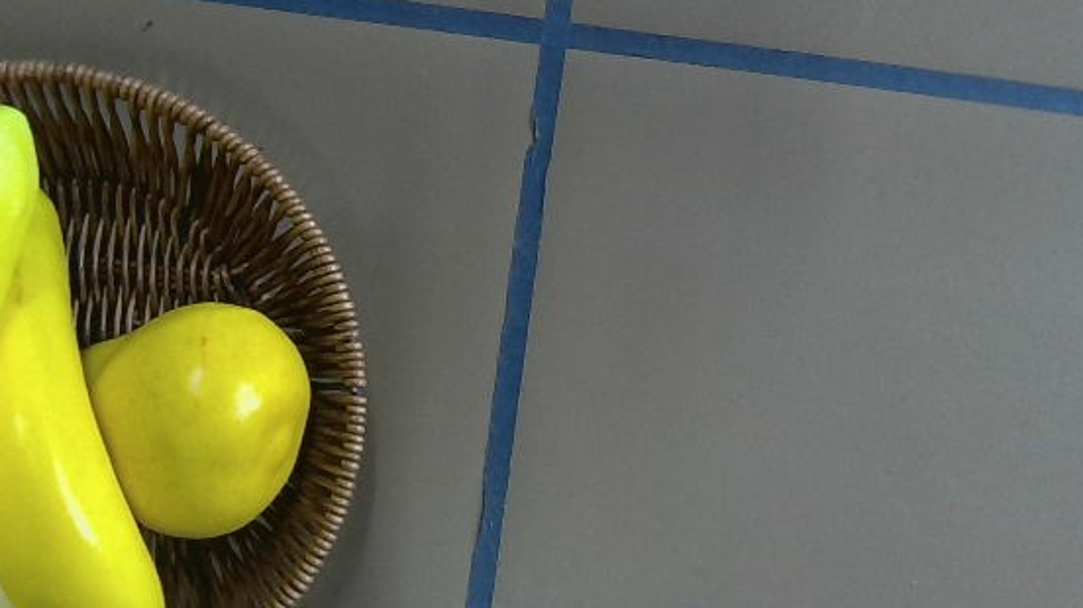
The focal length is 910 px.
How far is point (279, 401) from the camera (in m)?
0.294
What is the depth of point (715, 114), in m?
0.358
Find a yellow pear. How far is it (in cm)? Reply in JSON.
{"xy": [197, 416], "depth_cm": 27.7}
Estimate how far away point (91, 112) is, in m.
0.322
